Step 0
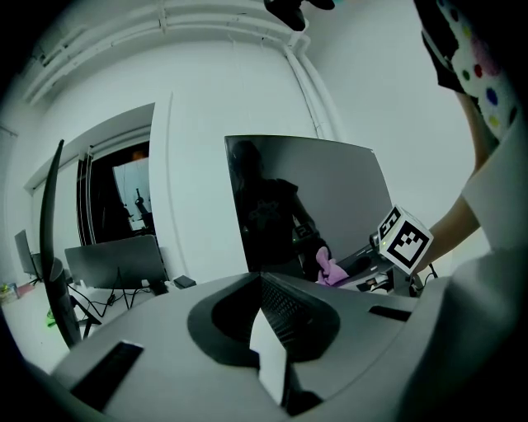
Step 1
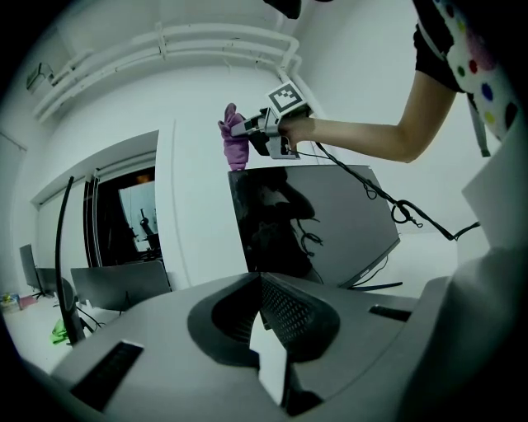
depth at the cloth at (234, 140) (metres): 0.30
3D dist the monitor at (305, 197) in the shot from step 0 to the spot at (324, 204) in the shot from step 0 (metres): 0.06
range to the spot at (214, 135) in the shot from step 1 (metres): 0.70
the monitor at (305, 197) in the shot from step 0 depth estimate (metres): 0.29
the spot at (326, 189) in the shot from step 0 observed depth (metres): 0.31
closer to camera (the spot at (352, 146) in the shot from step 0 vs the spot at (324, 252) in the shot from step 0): spot at (324, 252) in the shot from step 0
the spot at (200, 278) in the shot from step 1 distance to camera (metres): 0.55
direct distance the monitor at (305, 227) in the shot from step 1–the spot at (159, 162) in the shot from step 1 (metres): 0.80
